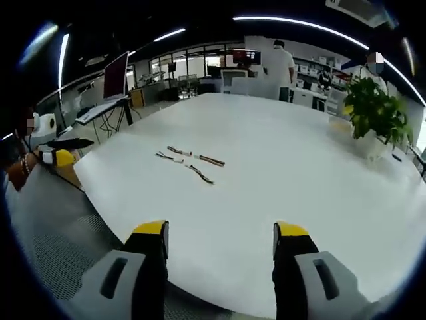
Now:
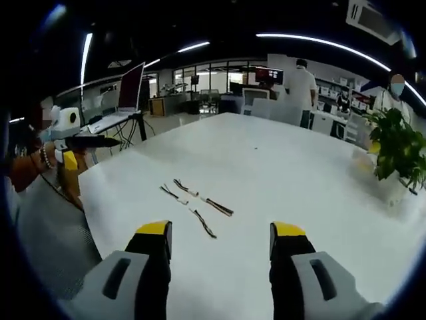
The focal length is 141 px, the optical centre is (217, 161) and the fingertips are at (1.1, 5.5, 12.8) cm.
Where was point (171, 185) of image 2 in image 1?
[165, 151]
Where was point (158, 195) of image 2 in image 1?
[154, 160]
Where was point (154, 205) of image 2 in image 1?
[152, 170]
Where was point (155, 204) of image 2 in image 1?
[153, 169]
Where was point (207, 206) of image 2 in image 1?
[201, 161]
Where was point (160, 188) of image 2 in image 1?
[155, 155]
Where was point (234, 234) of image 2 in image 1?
[230, 183]
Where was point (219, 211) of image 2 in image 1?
[212, 164]
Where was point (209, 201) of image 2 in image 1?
[202, 157]
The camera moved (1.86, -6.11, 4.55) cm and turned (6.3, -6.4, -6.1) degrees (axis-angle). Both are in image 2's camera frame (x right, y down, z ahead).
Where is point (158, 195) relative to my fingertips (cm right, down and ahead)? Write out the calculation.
Match in image 1: (154, 160)
Lens distortion: too large to triangulate
Depth by eye ~ 31.8 cm
Right of the camera ~ -14.7 cm
Down from the camera ~ 8.1 cm
Offset = (right, down, depth) - fingertips = (-14.7, 8.1, 31.8) - (1.1, 5.5, 12.8) = (-15.8, 2.6, 19.0) cm
Between the fingers? no
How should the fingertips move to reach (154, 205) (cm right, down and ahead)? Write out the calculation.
Match in image 1: (152, 170)
Lens distortion: too large to triangulate
Depth by eye ~ 28.9 cm
Right of the camera ~ -14.4 cm
Down from the camera ~ 9.9 cm
Offset = (right, down, depth) - fingertips = (-14.4, 9.9, 28.9) - (1.1, 5.5, 12.8) = (-15.5, 4.4, 16.1) cm
Between the fingers? no
